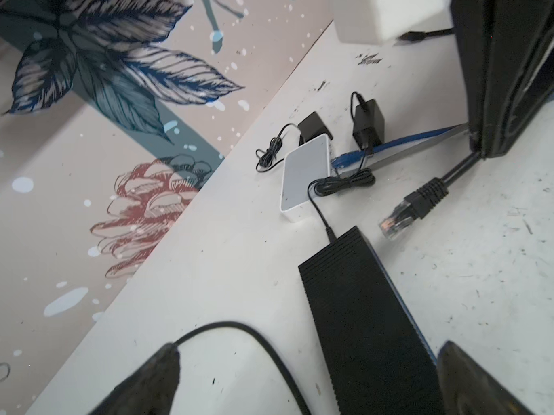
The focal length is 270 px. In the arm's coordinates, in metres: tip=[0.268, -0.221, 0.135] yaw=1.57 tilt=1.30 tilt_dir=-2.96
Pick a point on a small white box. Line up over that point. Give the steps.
Small white box: at (306, 162)
Where the gripper would land: (400, 405)
Offset right in the image ≈ -0.059 m
Offset up in the image ≈ 0.245 m
Image right, in the arm's axes = (cos(yaw), sin(yaw)) = (cos(1.57), sin(1.57)) = (0.001, 1.000)
Image up, in the arm's axes = (-sin(yaw), cos(yaw)) = (-1.000, 0.001)
Move = offset right · image right + offset up · image up = -0.059 · (0.001, 1.000) + 0.245 · (-1.000, 0.001) = (-0.245, -0.059) m
New position = tip + move = (0.268, -0.221) + (-0.245, -0.059) = (0.023, -0.280) m
Distance to move = √((-0.245)² + (-0.059)²) = 0.252 m
Lined up to begin with (within 0.02 m)? 0.252 ≥ 0.02, so no
